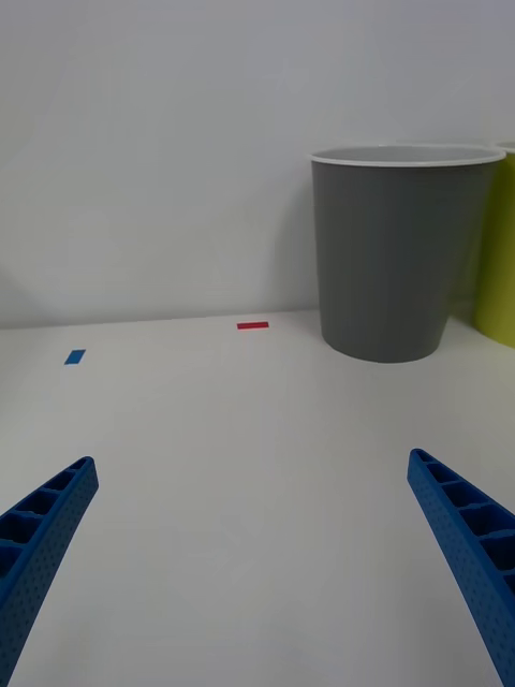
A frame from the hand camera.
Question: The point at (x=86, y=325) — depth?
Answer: It's roughly 65.5 centimeters from the lens.

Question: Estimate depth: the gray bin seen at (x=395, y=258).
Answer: It's about 43.3 centimeters away.

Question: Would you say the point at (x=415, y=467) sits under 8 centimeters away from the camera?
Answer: No

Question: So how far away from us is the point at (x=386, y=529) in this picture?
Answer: The point at (x=386, y=529) sits about 30.5 centimeters away.

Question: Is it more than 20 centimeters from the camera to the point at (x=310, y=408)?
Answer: Yes

